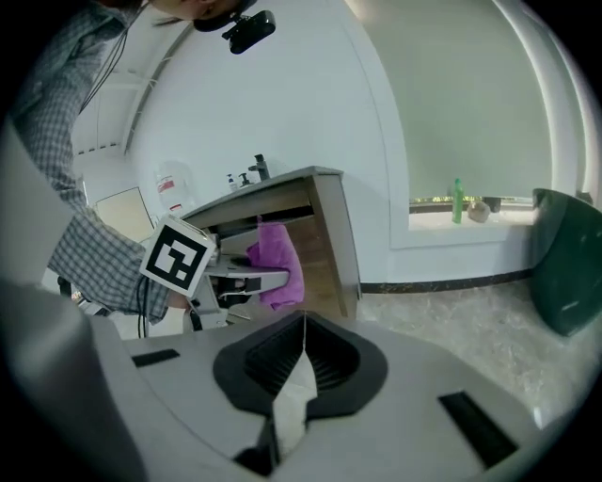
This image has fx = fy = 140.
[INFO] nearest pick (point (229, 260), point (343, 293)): Point (229, 260)
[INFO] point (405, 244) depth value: 26.9 inches
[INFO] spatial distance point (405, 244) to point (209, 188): 55.4 inches
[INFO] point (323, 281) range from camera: 14.0 inches
